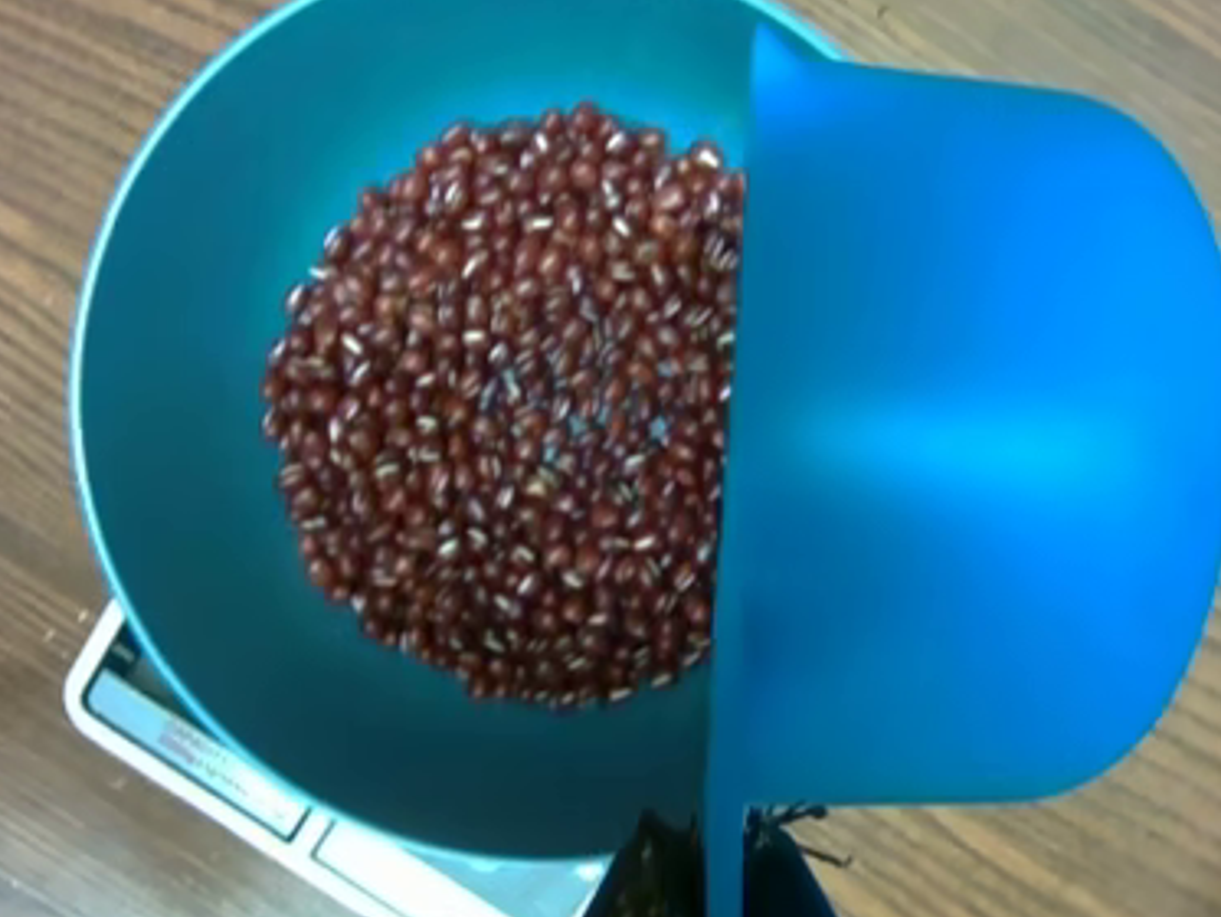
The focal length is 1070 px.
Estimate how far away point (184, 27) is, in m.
0.283
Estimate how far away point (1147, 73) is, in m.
0.290
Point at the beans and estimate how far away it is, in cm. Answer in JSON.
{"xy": [499, 397], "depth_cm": 23.9}
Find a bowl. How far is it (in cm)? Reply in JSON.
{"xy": [171, 266], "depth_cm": 20.2}
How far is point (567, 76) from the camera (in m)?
0.226
